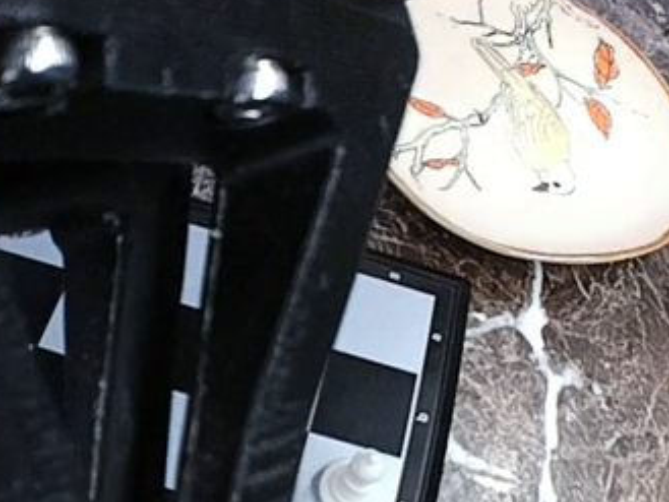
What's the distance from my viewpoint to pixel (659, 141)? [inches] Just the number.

13.2

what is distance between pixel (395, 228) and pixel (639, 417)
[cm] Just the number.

13.0

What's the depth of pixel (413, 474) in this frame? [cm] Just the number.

21.9

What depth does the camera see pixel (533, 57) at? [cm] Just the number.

36.2

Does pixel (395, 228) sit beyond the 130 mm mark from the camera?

Yes.

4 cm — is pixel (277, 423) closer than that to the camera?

No.

